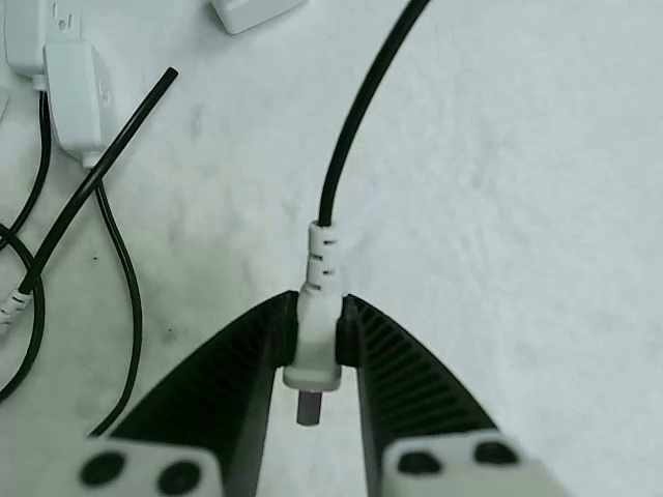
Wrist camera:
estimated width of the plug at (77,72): 29 millimeters
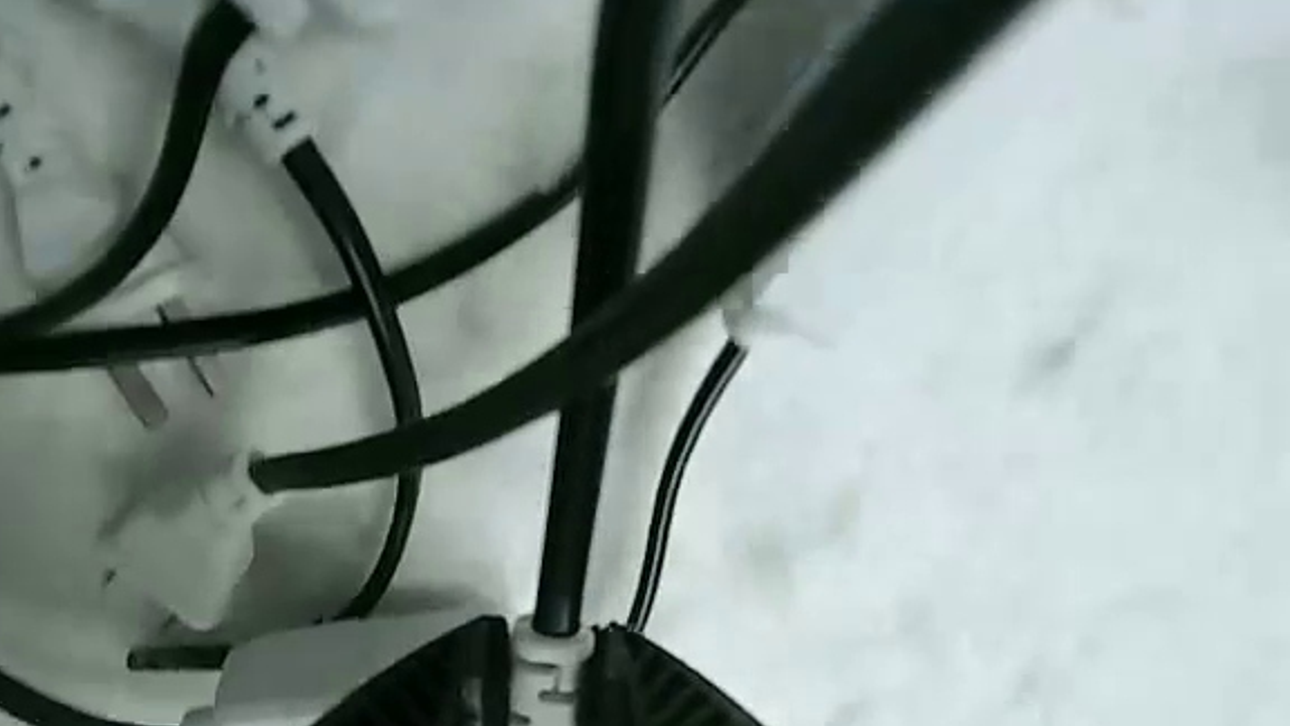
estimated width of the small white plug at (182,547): 20 millimeters
